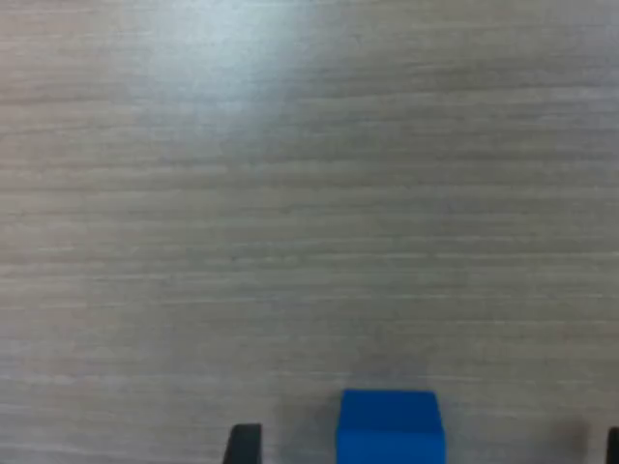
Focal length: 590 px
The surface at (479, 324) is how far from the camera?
Approximately 15.9 cm.
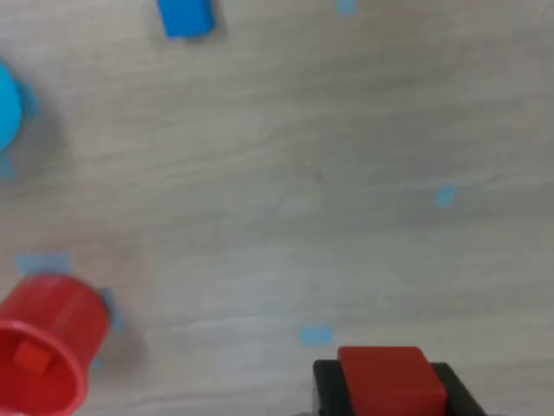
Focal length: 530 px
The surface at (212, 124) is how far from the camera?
Approximately 35.4 cm.
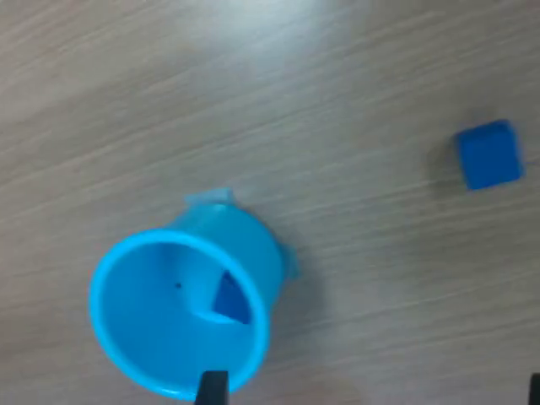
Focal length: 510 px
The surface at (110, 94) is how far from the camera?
Approximately 31.9 cm.
